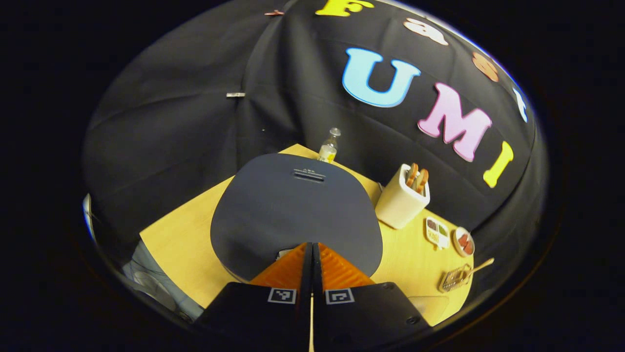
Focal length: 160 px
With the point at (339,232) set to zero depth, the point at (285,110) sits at 0.533 meters.
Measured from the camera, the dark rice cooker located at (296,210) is 0.179 meters away.
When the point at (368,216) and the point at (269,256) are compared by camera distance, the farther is the point at (368,216).
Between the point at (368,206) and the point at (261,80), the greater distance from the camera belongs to the point at (261,80).
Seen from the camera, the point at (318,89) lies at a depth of 0.597 meters.
